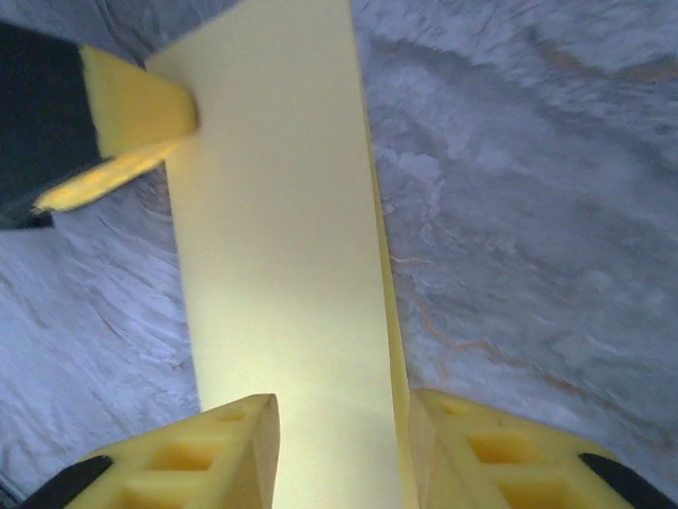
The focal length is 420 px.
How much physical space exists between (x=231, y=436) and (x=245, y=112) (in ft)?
0.366

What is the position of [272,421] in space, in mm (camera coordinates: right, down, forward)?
(-15, 36, 89)

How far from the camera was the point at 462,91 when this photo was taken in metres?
0.104

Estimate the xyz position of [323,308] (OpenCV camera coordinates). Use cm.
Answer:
(-0.6, 1.8, 14.0)

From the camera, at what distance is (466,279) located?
111mm

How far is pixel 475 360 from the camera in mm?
114

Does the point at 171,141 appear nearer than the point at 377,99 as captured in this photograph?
No

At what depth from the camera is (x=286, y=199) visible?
14.2 cm

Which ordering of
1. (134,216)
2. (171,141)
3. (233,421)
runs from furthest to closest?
(134,216) > (171,141) > (233,421)

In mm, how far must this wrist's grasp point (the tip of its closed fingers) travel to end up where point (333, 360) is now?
48

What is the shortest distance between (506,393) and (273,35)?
0.425 ft

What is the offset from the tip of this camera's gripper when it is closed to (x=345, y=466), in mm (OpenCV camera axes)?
(1, 40, 53)

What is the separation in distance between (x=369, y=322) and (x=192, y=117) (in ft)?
0.334

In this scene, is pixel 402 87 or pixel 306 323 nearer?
pixel 402 87

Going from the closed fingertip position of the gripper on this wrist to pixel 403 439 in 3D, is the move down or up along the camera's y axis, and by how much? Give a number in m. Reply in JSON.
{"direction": "down", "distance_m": 0.023}

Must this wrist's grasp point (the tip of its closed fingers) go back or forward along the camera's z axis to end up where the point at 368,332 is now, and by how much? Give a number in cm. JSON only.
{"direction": "forward", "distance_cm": 3.9}

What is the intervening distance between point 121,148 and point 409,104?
9.3 centimetres

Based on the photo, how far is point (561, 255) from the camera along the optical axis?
3.84 inches

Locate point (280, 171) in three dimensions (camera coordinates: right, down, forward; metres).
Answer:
(-0.021, -0.029, 0.141)

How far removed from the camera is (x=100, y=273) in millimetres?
223

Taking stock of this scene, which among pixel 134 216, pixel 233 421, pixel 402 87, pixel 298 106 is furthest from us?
pixel 134 216

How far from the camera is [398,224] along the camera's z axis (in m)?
0.120

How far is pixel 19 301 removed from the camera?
29.6cm

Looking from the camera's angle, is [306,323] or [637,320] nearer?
[637,320]

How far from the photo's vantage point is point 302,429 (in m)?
0.156

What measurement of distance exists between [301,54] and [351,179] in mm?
43

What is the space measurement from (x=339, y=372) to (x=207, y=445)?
74 mm
